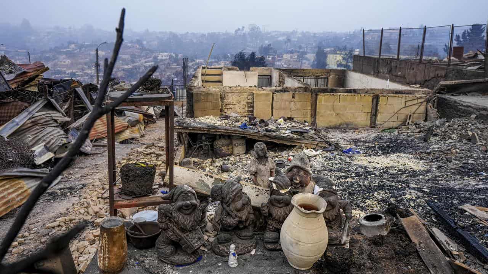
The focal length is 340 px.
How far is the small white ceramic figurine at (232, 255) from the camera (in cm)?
470.3
